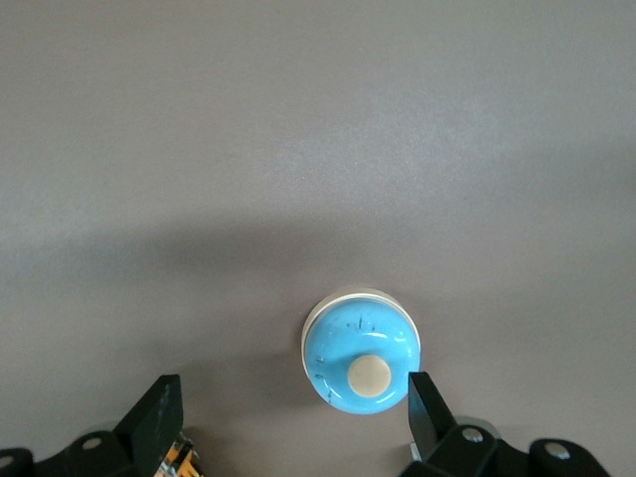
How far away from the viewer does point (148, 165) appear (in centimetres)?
20.5

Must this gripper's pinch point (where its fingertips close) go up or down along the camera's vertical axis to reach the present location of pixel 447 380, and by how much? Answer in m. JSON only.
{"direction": "down", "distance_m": 0.021}

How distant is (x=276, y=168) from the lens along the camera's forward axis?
20.6 centimetres

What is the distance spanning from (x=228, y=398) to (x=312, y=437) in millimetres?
54

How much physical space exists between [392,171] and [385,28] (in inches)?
2.93

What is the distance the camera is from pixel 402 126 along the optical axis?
0.205 meters

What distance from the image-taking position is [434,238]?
21.2cm

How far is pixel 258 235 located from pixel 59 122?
4.76 inches

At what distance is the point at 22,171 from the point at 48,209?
0.024m

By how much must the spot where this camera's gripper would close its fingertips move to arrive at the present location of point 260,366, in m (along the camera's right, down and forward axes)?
(-0.023, 0.011, 0.052)

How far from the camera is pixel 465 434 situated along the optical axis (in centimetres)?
10.4

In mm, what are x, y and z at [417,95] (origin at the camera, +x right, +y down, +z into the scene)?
(52, -77, 204)

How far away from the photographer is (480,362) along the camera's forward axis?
8.61 inches

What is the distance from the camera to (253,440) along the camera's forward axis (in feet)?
0.722

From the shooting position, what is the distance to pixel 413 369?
189 millimetres

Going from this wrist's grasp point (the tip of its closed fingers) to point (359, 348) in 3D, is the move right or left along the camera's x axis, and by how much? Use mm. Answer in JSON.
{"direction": "right", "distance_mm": 29}

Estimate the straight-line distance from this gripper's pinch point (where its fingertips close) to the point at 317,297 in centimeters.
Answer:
5.8

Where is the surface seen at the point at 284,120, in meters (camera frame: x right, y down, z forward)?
(-0.019, -0.063, 0.204)

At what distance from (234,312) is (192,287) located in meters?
0.027

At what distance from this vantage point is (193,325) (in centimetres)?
21.3

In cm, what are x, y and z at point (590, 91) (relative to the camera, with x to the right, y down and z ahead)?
(14.6, -8.0, 20.5)

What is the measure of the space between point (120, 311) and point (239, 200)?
0.298 feet
